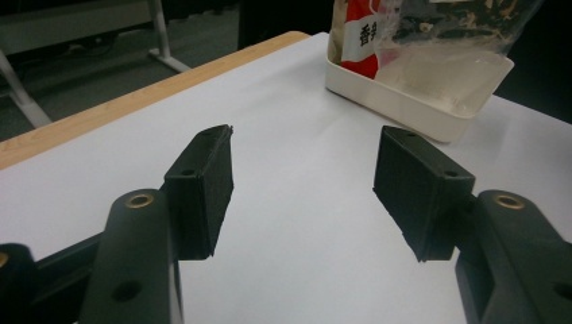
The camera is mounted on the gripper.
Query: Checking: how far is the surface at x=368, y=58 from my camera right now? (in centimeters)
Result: 42.4 centimeters
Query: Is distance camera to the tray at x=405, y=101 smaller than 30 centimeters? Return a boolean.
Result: False
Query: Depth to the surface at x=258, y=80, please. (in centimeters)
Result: 47.9 centimeters
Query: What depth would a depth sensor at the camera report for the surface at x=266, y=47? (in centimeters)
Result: 60.7 centimeters
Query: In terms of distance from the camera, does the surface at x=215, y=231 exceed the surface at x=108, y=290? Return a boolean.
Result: True
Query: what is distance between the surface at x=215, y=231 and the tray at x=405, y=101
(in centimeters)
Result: 37.1 centimeters
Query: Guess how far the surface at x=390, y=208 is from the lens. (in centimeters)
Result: 10.3 centimeters
